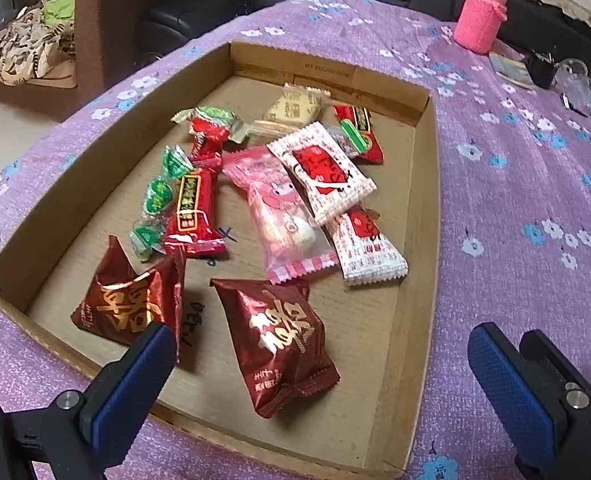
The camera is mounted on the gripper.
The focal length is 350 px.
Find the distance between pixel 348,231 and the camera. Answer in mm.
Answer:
187 mm
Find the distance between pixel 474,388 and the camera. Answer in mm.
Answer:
157 mm
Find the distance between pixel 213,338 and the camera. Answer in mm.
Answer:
159 mm
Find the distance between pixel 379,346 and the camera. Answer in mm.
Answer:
167 mm
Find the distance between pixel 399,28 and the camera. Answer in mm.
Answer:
508 mm
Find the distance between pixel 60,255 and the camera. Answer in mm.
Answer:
171 mm
